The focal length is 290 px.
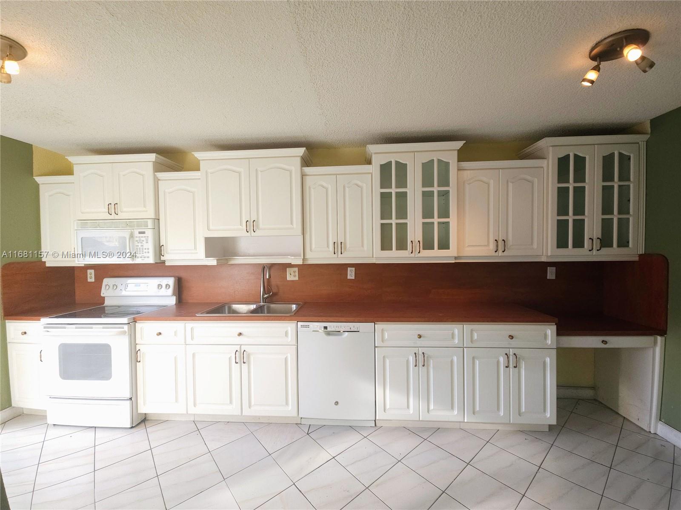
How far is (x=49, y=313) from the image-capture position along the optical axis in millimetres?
2551

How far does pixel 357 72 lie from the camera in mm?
1591

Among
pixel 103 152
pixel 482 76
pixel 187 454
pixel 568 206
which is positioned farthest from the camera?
pixel 103 152

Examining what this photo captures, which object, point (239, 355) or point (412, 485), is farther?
point (239, 355)

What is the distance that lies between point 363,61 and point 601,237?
2336mm

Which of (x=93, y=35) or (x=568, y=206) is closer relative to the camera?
(x=93, y=35)

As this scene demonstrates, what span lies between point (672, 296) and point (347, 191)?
2545mm

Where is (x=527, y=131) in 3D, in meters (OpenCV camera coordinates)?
(1.58, -1.05, 2.44)

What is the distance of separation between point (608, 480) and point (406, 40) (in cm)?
275

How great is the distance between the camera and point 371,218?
2.51m

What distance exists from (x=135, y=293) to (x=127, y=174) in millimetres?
1154

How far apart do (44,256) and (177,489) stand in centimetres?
251

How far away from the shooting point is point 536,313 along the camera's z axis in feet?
7.54

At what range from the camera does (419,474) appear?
180cm

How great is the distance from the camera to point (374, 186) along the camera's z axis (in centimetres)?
249

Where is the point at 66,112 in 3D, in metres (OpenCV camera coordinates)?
(-1.91, -0.99, 2.01)

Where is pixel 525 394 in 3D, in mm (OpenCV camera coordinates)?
(1401, 1053, 2180)

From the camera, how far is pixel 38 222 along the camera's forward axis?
2.75 metres

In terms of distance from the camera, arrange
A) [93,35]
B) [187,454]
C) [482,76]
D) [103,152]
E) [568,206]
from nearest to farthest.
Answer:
[93,35] → [482,76] → [187,454] → [568,206] → [103,152]

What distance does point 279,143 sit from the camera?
2637 millimetres

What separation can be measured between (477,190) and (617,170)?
106cm

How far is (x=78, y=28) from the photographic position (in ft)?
4.14

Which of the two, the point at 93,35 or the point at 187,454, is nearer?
the point at 93,35
